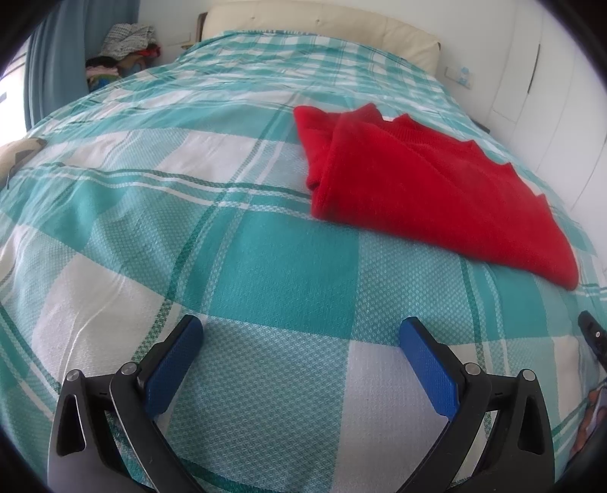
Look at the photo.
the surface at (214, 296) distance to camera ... 0.108 metres.
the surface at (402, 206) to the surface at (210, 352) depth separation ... 0.042 metres.
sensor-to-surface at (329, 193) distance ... 0.131 metres.
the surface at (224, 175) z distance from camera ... 0.169 metres.
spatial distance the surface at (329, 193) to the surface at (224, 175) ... 0.088 metres.
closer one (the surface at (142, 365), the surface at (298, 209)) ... The surface at (142, 365).
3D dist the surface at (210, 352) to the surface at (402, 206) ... 0.133 metres.
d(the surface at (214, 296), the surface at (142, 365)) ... 0.052 metres.
